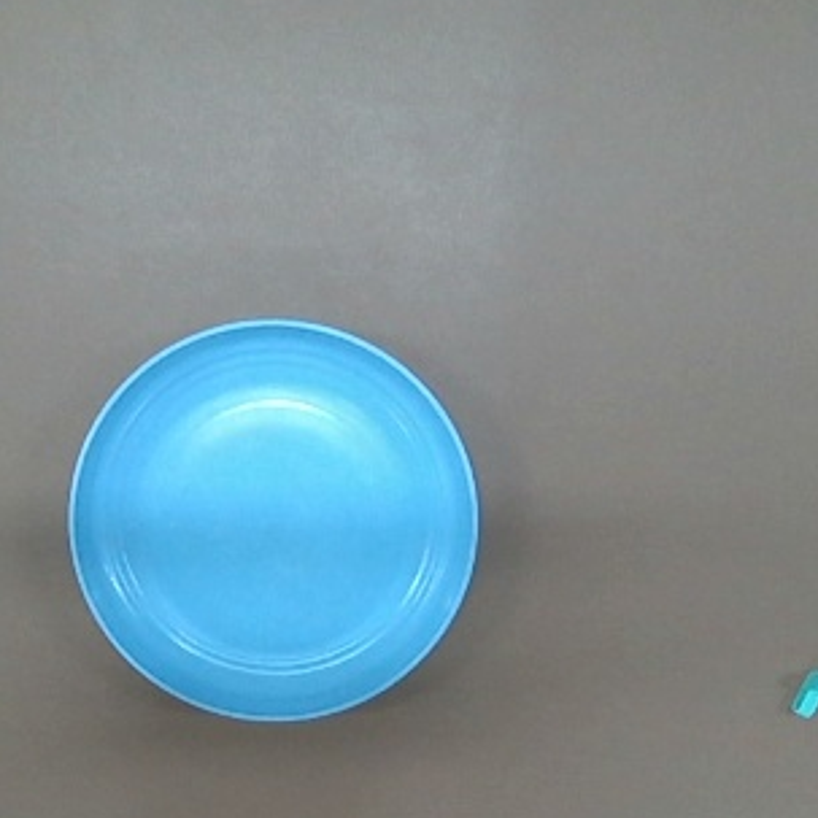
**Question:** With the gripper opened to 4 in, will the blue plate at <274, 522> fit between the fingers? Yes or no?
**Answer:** no

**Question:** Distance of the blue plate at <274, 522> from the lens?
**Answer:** 52.4 cm

